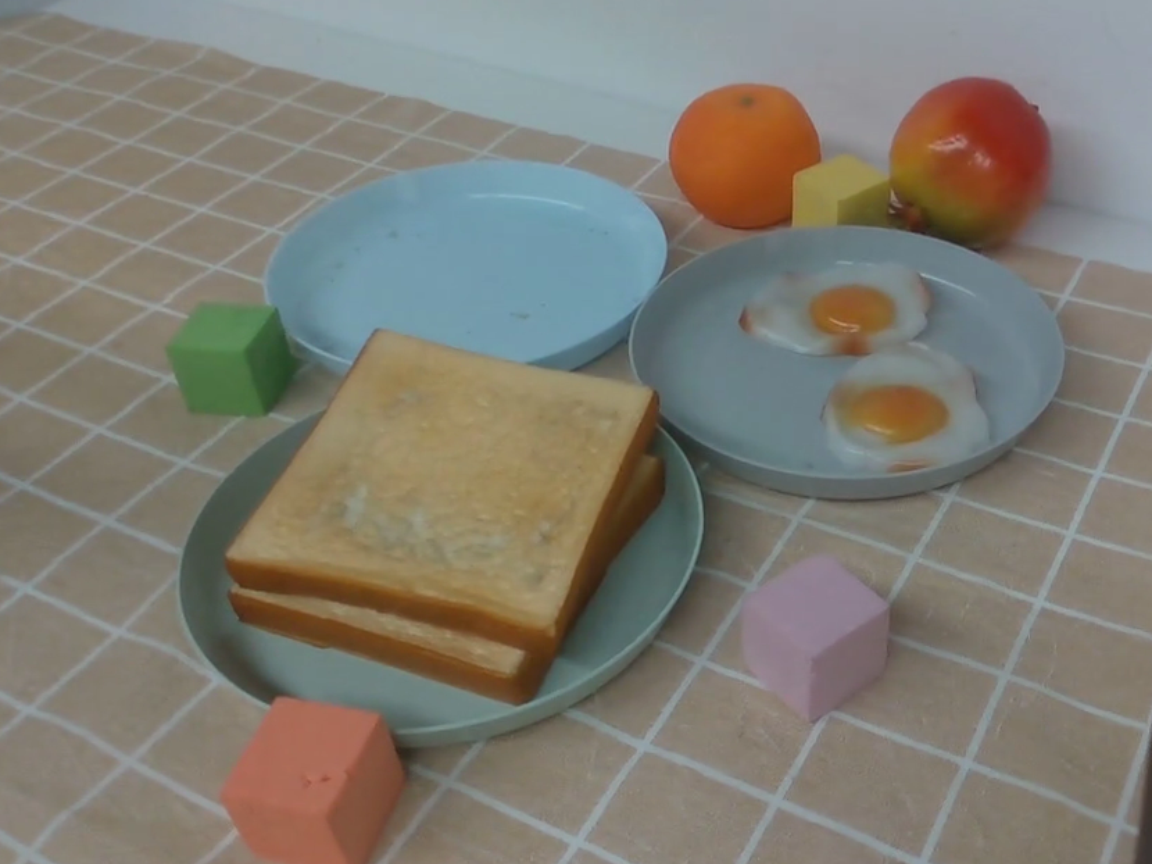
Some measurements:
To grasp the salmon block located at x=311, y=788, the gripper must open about 47 mm.
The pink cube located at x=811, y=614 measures 48 mm across.
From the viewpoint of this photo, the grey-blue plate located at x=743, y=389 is 545 mm away.
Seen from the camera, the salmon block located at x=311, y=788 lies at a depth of 361 mm.
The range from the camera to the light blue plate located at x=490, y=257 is 625 mm.
